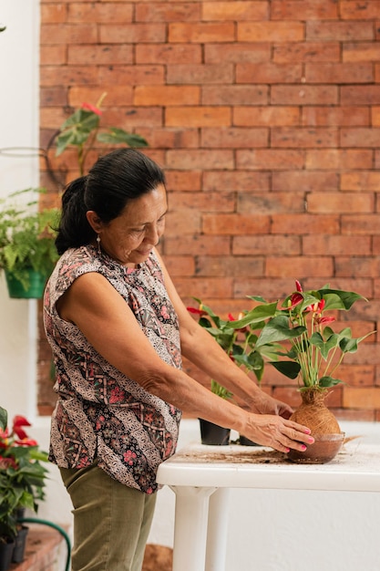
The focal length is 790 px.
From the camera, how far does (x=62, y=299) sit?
175 cm

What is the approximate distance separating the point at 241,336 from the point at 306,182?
709 millimetres

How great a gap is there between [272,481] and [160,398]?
0.99ft

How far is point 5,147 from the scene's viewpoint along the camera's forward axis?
337 centimetres

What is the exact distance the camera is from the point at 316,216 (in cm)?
334

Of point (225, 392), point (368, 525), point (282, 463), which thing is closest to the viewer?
point (282, 463)

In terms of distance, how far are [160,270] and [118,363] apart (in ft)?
1.41

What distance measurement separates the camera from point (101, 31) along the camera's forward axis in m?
3.40

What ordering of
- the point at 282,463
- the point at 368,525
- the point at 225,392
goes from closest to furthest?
the point at 282,463, the point at 225,392, the point at 368,525

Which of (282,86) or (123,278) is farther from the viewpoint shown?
(282,86)

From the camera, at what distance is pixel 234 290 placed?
3.35m

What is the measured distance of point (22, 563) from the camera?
274 centimetres

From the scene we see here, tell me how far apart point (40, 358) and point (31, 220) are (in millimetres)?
636

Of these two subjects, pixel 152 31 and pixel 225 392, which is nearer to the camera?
pixel 225 392

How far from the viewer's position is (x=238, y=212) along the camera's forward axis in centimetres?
336

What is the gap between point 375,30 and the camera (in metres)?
3.33

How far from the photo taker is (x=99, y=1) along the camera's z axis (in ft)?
11.1

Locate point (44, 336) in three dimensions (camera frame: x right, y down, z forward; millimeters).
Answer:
(-634, 220, 3416)

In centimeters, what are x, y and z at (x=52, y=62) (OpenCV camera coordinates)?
(-60, -97, 342)

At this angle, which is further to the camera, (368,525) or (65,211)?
(368,525)

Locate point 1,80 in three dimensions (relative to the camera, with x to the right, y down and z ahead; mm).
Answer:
(-808, -877, 3369)

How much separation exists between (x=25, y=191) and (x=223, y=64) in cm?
101

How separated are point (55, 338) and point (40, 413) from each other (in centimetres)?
169
